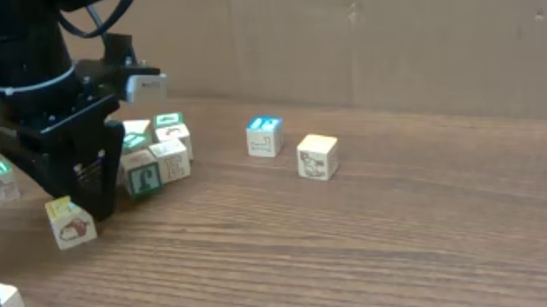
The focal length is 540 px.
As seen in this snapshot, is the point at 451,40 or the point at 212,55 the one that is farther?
the point at 212,55

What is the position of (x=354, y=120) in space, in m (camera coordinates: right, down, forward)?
(0.092, -0.037, 0.614)

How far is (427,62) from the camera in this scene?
0.590 metres

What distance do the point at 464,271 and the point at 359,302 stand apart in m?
0.080

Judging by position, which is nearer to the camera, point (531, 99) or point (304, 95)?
point (531, 99)

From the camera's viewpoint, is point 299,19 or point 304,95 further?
point 304,95

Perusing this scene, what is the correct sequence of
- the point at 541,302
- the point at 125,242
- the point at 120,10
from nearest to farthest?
1. the point at 541,302
2. the point at 120,10
3. the point at 125,242

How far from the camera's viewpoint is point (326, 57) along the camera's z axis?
24.90 inches

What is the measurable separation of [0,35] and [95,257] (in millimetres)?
180

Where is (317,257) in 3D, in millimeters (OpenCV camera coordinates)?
(33, 77, 404)

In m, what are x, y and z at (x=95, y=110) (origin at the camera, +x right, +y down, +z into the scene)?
(-0.125, -0.030, 0.383)

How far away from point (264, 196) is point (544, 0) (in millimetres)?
335

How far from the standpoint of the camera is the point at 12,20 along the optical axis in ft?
1.138

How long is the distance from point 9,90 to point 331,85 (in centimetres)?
37.6

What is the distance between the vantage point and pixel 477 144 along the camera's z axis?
1.771 ft

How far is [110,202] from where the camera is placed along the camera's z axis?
437 mm

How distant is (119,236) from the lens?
450 mm

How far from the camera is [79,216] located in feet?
1.418

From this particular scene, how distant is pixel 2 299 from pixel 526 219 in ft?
1.248

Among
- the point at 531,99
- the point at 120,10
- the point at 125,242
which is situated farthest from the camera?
the point at 531,99

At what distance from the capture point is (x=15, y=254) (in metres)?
0.438

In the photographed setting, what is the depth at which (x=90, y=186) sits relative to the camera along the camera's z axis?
0.418m

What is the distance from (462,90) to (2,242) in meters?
0.477
